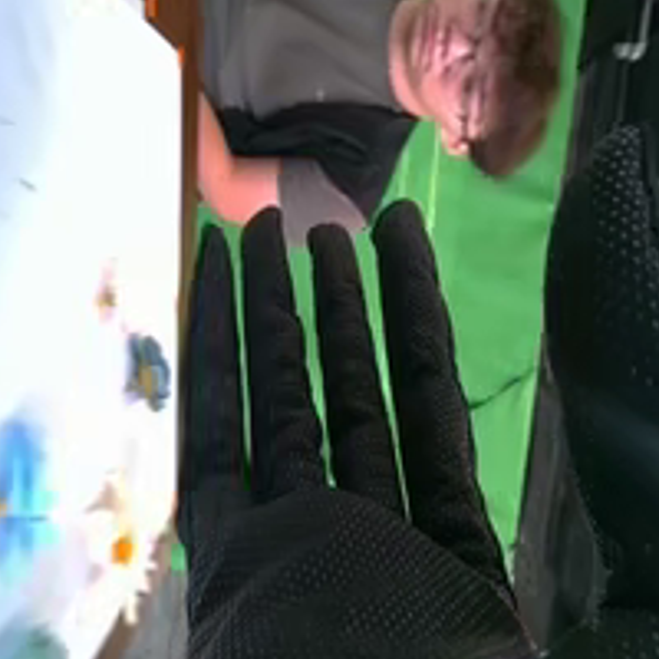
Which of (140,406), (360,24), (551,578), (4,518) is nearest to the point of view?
(4,518)

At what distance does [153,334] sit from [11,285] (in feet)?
0.54

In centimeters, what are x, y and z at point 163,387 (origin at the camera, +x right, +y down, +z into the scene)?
(-14.7, 2.9, 33.0)

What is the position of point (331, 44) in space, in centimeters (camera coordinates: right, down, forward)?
(0.4, -33.1, 76.6)

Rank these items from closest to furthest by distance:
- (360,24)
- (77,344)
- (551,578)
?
(77,344) → (360,24) → (551,578)

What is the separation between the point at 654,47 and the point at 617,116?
0.30 m

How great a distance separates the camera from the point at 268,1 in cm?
76.4

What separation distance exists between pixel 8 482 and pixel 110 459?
0.331 feet

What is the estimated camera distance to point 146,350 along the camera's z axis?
0.33m

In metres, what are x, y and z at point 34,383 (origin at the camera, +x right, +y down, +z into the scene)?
(-0.177, 0.018, 0.224)

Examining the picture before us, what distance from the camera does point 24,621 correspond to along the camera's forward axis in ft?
0.74

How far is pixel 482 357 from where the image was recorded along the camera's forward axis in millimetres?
1419

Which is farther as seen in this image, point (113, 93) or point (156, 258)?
point (156, 258)

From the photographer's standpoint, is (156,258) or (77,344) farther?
(156,258)

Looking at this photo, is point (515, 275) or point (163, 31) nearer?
point (163, 31)

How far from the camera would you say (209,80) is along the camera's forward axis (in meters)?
0.79

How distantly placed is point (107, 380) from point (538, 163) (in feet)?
4.76

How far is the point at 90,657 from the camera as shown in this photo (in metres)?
0.29

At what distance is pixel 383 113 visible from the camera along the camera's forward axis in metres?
0.79

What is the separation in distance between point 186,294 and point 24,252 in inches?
9.10

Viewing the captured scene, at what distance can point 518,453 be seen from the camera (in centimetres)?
144.2

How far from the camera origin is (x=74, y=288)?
0.829 feet

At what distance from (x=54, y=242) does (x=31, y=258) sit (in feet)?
0.06
